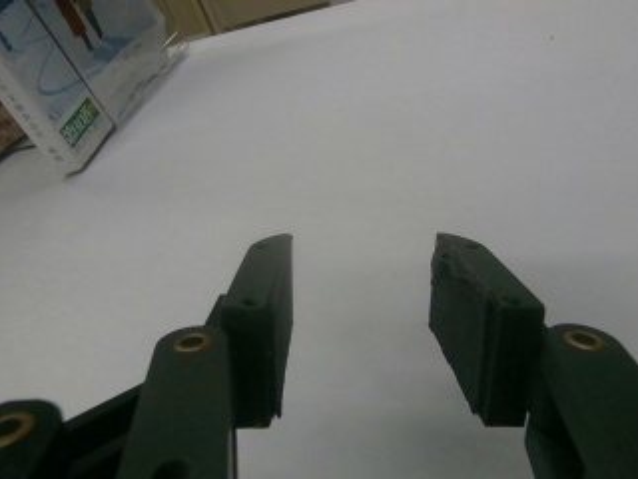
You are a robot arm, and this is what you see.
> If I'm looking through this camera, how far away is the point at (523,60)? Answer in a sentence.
The point at (523,60) sits about 22.9 cm away.
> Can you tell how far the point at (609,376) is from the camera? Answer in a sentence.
The camera is 6.1 cm from the point at (609,376).
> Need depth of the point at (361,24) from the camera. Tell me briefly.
33.4 cm or so.
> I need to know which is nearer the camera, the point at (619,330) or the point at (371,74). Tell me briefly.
Closer: the point at (619,330)
